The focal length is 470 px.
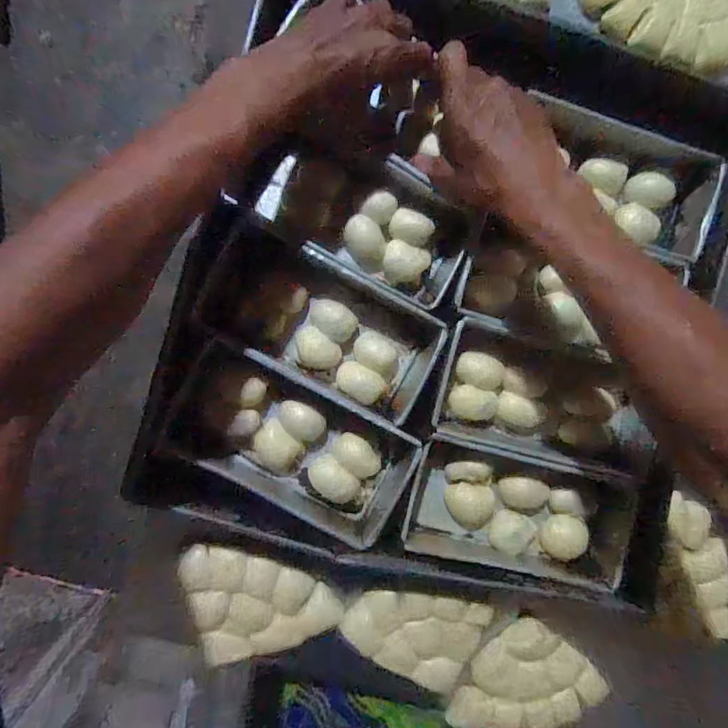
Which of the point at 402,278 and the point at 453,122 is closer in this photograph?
the point at 453,122

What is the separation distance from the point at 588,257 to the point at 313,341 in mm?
226

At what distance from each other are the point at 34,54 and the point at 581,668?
1733 mm

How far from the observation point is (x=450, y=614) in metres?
0.442

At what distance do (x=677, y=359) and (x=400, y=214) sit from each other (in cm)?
24.1

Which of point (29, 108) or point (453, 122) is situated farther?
point (29, 108)

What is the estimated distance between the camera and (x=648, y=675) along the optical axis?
489mm

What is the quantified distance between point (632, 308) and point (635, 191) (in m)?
0.224

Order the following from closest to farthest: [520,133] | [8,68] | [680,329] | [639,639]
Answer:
[680,329], [520,133], [639,639], [8,68]

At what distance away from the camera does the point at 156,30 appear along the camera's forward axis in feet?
4.107

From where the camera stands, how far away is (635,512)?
421mm

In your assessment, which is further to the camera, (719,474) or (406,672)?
(406,672)

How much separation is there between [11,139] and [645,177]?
58.78 inches

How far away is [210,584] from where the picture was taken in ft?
1.372

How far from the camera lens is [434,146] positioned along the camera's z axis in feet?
1.299

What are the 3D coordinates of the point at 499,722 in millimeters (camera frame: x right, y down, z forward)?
(125, 326, 454)

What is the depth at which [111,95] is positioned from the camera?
1307 millimetres

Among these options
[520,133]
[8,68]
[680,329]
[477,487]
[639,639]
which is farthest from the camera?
[8,68]

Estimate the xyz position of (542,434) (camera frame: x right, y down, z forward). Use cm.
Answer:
(17.1, 6.6, 45.7)

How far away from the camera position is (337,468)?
1.357 ft

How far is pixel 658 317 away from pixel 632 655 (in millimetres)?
405

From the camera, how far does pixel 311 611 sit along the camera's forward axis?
17.36 inches

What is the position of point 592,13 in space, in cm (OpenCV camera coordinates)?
(21.7, -33.3, 42.7)
